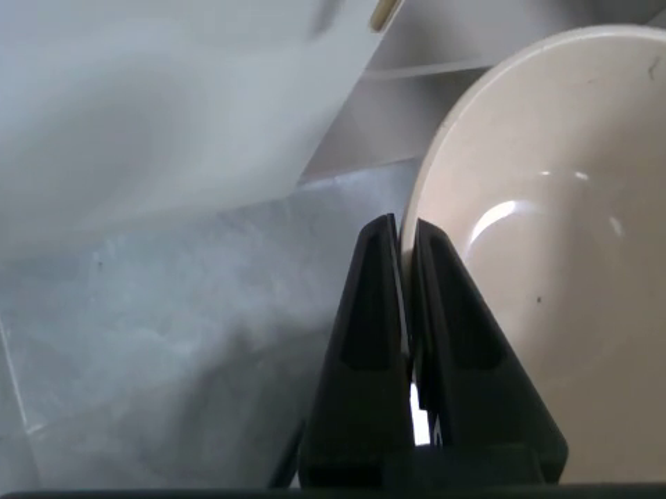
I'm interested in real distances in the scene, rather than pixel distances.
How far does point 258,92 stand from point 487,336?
27.9cm

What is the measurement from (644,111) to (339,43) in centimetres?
20.3

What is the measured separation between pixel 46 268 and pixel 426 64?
1.924ft

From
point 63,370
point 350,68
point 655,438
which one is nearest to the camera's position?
point 655,438

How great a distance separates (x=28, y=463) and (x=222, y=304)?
0.320 m

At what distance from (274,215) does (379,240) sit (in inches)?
26.65

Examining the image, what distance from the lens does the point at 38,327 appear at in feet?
2.149

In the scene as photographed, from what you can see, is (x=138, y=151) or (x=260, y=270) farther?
(x=260, y=270)

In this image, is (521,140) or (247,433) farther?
(247,433)

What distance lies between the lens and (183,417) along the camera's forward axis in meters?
0.692

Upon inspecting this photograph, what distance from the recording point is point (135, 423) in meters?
0.674

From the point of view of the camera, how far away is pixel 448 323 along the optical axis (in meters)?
0.087

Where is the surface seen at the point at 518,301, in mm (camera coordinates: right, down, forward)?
(74, 21, 173)

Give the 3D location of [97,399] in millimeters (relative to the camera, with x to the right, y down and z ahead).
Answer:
(-335, 216, 667)

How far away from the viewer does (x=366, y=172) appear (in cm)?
83.1

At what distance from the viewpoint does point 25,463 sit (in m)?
0.605

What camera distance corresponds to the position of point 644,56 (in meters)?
0.124

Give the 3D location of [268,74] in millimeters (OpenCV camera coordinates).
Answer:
(-42, -116, 301)

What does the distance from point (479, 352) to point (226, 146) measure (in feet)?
1.149

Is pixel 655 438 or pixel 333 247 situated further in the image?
pixel 333 247

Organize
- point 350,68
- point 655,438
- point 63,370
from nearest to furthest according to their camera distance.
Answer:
point 655,438, point 350,68, point 63,370

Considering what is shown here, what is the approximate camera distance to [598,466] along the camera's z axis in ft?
0.469

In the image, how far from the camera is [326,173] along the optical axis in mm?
675
